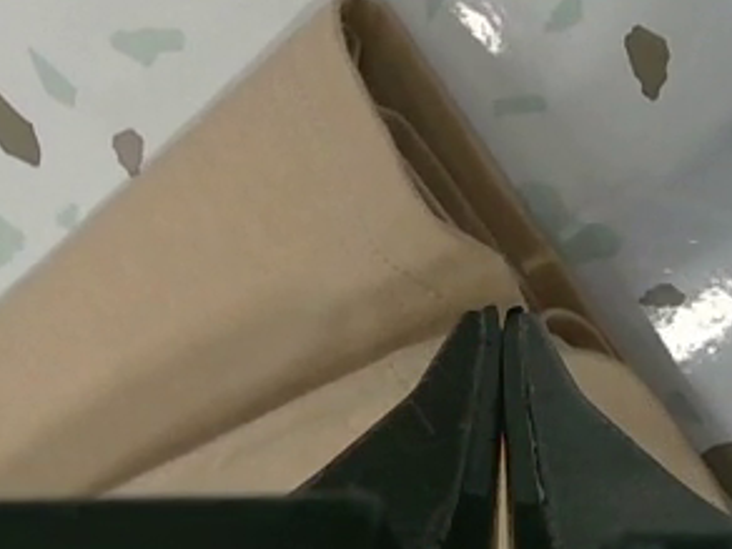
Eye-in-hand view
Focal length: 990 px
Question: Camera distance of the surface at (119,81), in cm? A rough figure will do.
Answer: 22 cm

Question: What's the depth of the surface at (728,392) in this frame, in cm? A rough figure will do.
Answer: 18 cm

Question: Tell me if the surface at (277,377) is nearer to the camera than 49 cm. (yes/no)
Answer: yes

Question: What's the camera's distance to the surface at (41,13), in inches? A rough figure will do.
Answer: 9 in

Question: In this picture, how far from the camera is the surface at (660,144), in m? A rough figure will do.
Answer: 0.17 m

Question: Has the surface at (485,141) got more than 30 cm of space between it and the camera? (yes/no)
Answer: no

